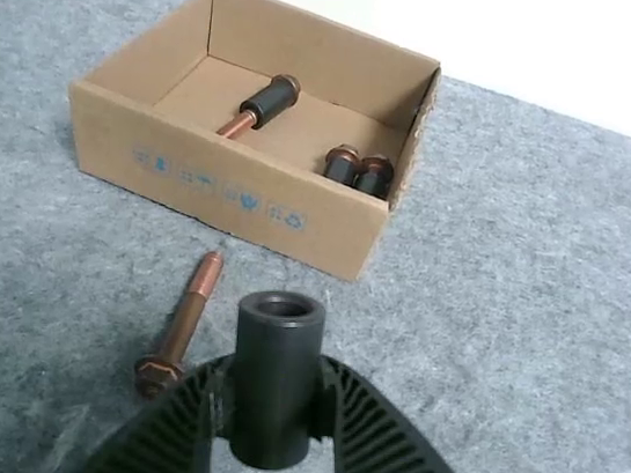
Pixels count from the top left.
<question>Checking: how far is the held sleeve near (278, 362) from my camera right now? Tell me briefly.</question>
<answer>The held sleeve near (278, 362) lies at roughly 11.4 centimeters from the camera.</answer>
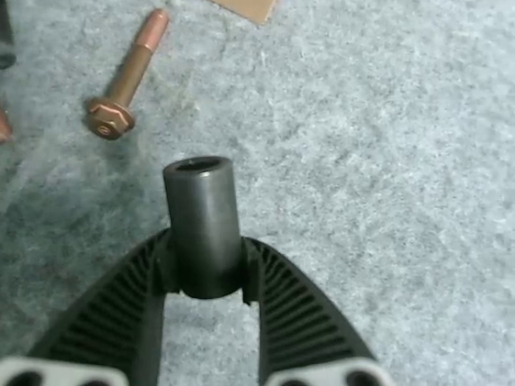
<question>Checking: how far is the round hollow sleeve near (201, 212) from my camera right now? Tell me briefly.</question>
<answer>The round hollow sleeve near (201, 212) lies at roughly 11.0 centimeters from the camera.</answer>
